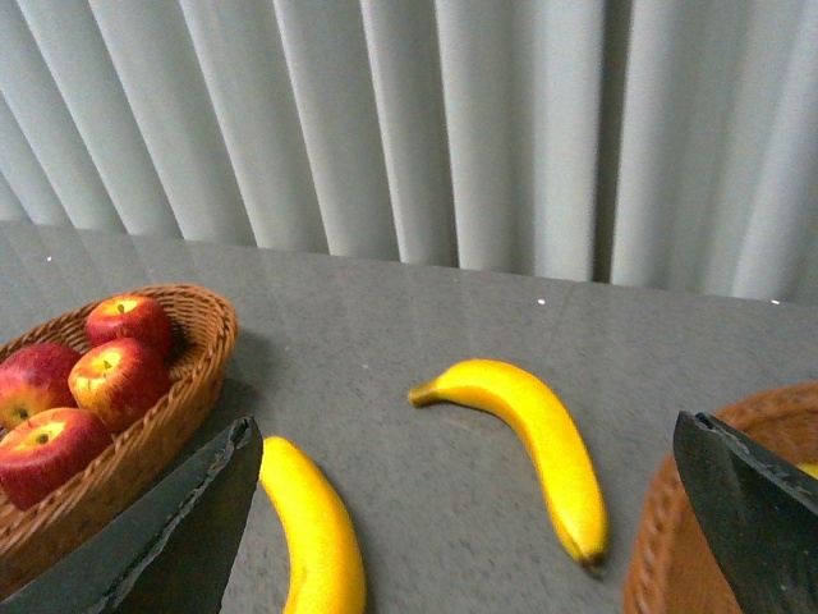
**Is the apple seen at (58, 441) located on the left relative to the gripper in this image?**
yes

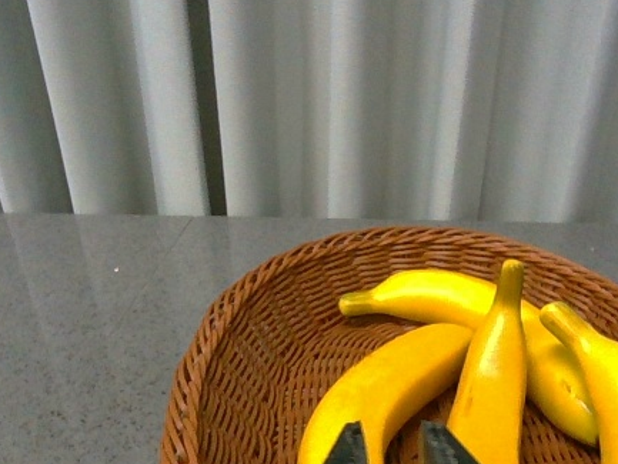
**Is the brown wicker basket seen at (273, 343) located on the left relative to the gripper in this image?**
yes

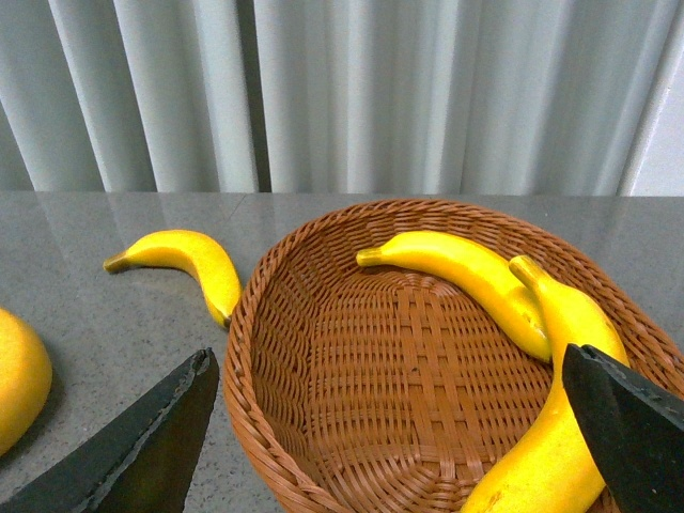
**Is the long yellow banana seen at (547, 475) located on the left relative to the gripper in this image?**
no

